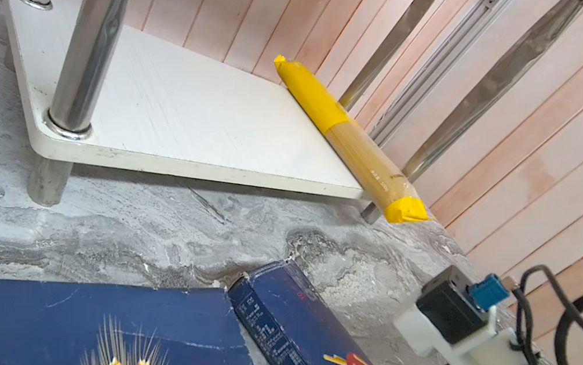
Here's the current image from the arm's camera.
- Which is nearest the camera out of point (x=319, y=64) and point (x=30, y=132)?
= point (x=30, y=132)
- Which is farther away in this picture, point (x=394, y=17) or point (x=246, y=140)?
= point (x=394, y=17)
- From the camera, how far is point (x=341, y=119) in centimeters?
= 54.5
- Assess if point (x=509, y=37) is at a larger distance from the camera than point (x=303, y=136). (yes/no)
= yes
